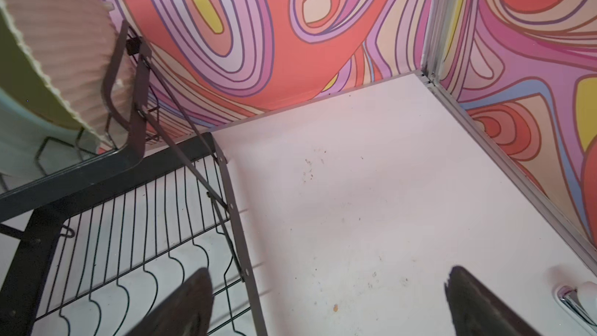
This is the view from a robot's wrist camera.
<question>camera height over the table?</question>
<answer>36.2 centimetres</answer>
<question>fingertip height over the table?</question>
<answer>25.9 centimetres</answer>
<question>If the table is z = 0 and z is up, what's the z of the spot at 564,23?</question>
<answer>18.4 centimetres</answer>
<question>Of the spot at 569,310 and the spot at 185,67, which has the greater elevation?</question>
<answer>The spot at 185,67</answer>
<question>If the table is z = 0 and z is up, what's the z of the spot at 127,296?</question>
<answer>2.4 centimetres</answer>
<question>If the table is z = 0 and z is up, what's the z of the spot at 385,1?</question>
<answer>15.4 centimetres</answer>
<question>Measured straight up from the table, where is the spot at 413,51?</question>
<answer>3.3 centimetres</answer>
